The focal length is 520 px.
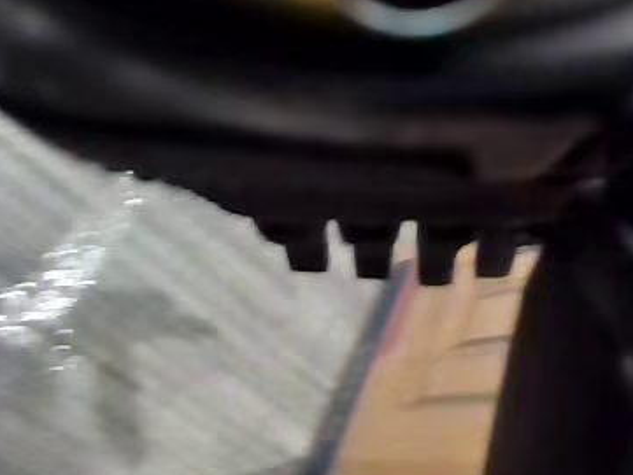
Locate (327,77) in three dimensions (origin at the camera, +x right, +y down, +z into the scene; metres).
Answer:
(0.001, -0.014, 0.051)

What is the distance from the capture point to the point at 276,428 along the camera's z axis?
2.578ft

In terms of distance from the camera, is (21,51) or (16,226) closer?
(21,51)

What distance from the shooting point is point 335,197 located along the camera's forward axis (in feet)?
0.238

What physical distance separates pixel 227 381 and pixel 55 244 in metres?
0.269

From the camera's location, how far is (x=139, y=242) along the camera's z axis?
2.380 feet

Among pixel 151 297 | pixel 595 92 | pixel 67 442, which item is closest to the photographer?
pixel 595 92

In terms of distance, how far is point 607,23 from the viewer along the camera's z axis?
4.4 cm

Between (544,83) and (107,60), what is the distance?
39 mm

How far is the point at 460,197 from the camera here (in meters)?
0.067

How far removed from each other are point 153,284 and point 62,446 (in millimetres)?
211

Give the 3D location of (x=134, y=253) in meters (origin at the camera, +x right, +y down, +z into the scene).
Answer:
(-0.225, 0.025, 0.719)

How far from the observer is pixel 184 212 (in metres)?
0.775

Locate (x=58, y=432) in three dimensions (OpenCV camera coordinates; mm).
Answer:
(-279, 217, 618)

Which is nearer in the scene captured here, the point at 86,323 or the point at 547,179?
the point at 547,179

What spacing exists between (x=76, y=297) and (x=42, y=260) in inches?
2.05

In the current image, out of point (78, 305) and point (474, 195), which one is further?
point (78, 305)

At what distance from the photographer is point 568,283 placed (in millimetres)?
54

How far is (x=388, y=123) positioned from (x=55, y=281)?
0.676m

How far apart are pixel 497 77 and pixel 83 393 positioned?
0.687 meters

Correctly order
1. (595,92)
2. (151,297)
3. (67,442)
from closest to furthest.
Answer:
(595,92) < (67,442) < (151,297)

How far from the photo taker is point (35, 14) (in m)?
0.052

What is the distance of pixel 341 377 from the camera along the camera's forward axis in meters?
0.834
